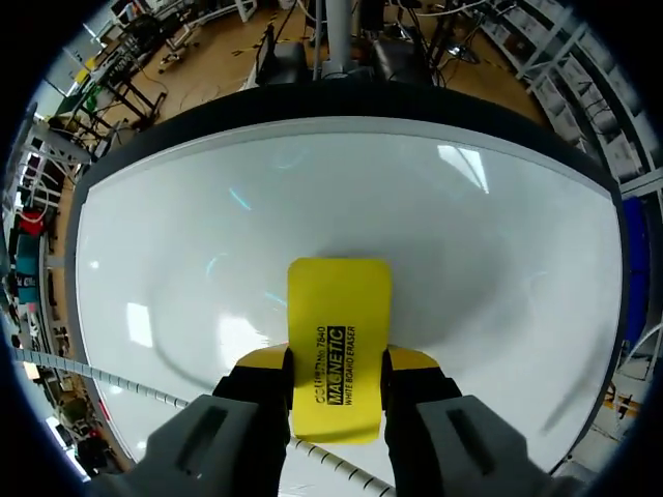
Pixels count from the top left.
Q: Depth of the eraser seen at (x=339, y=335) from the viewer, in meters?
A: It's about 0.09 meters away.
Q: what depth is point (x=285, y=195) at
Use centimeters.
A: It's 13 centimeters away.
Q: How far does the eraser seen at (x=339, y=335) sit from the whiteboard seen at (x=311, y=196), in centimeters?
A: About 8 centimeters apart.
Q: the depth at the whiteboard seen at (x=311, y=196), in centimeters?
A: Roughly 13 centimeters from the viewpoint.
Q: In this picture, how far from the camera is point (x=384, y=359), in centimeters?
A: Estimated at 9 centimeters.
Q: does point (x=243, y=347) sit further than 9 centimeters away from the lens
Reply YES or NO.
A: YES
